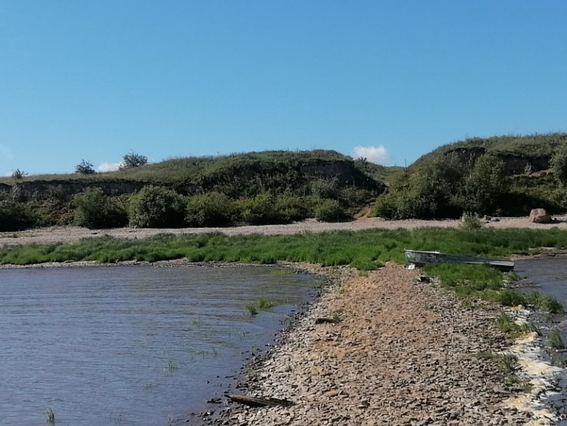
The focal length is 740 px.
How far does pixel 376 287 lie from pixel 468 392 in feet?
42.8

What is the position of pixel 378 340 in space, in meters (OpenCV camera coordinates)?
(2.10, 2.81, 16.02)

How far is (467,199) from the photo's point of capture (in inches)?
2144

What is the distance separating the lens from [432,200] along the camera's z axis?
5464cm

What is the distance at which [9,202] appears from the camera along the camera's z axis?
224 feet

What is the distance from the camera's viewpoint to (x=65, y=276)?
40.2 meters

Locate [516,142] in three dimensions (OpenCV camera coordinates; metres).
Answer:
(20.97, -6.25, 65.50)

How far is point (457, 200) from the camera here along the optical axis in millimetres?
55125

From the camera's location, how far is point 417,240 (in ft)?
127

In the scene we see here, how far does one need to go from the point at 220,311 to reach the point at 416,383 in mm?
12263

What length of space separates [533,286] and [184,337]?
13562mm

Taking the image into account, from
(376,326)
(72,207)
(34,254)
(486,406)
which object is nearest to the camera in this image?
(486,406)

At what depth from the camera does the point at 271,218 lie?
61768mm

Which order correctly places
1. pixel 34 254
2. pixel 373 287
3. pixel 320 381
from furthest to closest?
pixel 34 254
pixel 373 287
pixel 320 381

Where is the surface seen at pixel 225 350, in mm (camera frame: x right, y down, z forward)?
(-1329, 3270, 17514)

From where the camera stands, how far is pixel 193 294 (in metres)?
29.2

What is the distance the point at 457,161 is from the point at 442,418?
2077 inches

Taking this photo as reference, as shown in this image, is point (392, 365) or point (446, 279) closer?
point (392, 365)

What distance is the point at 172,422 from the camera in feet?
38.3

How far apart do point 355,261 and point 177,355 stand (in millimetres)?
19015

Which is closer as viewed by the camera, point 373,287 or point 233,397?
point 233,397

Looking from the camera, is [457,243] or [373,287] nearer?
[373,287]

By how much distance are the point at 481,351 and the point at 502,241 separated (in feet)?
86.5
